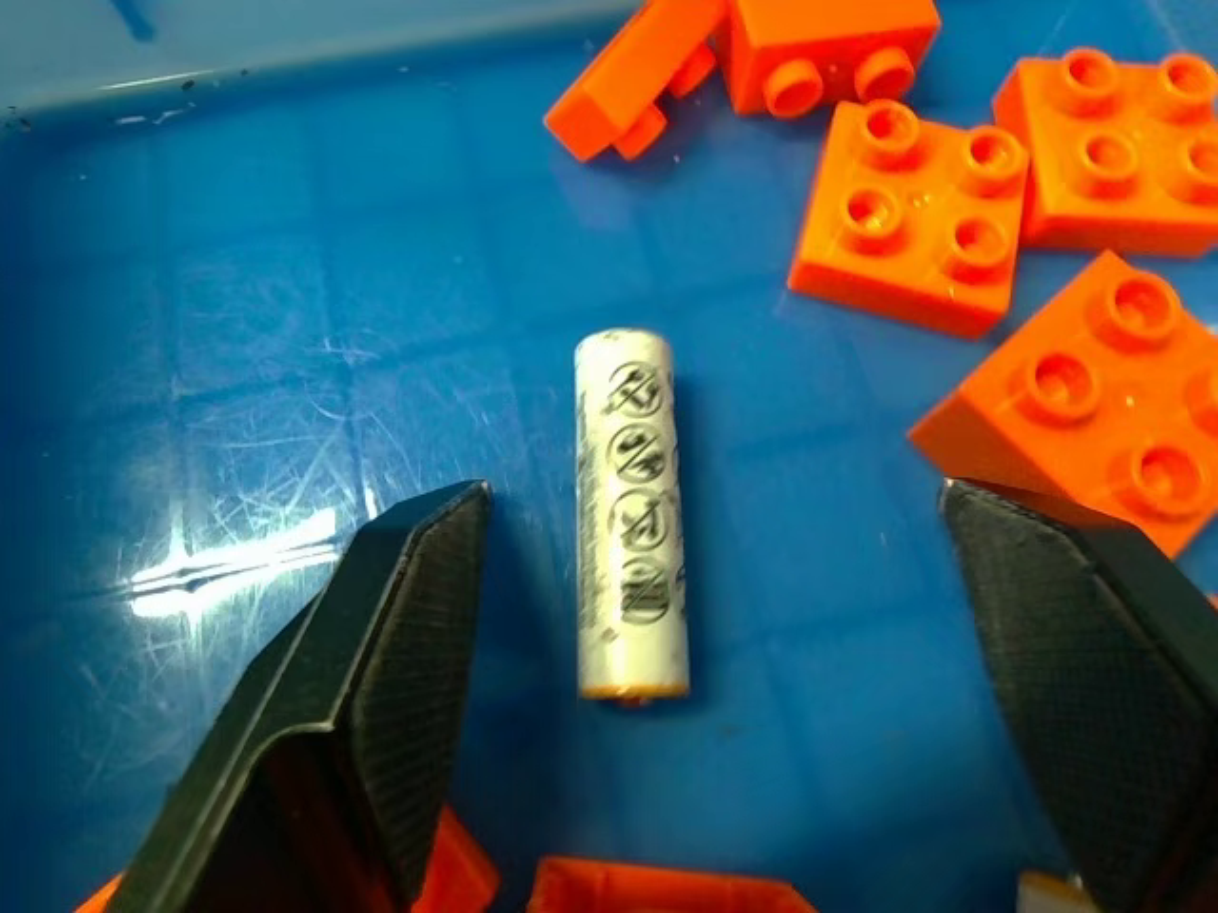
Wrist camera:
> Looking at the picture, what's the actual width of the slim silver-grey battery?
around 0.013 m
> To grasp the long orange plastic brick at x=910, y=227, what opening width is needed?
around 0.030 m
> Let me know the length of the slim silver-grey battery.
around 0.049 m
